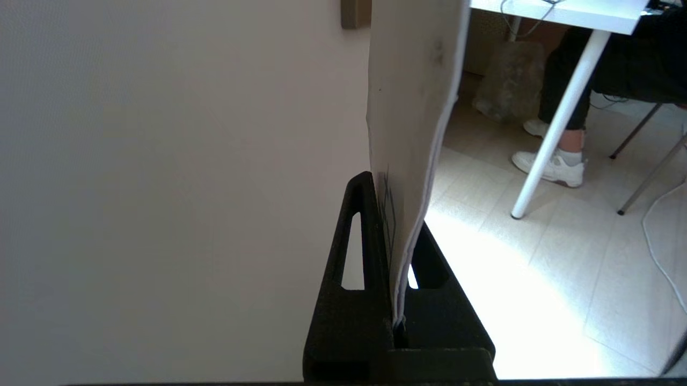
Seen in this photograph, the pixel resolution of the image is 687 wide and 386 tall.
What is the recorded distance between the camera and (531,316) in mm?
1066

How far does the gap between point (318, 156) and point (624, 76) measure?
128.0 cm

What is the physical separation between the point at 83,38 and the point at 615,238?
1.602 m

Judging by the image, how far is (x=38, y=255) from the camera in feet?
0.877

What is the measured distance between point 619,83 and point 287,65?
1344 mm

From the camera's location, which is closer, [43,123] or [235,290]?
[43,123]

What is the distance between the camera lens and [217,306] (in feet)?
1.454

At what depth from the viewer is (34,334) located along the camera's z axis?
0.307 metres

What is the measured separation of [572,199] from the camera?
143.2 centimetres

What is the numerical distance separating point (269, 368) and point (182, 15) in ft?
1.879

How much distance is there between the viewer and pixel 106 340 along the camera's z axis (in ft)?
1.187

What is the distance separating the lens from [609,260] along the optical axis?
1213 millimetres

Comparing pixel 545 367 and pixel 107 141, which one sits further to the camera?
pixel 545 367

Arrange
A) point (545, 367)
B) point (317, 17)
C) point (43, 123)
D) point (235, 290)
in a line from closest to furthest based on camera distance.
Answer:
point (43, 123) → point (317, 17) → point (235, 290) → point (545, 367)

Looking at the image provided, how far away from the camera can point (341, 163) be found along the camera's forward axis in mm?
449

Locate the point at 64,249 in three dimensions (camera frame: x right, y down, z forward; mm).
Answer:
(-222, 37, 277)

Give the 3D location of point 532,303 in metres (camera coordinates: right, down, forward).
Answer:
(0.596, 0.320, 1.096)

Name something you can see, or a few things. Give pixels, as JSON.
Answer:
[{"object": "sign", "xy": [414, 108]}]
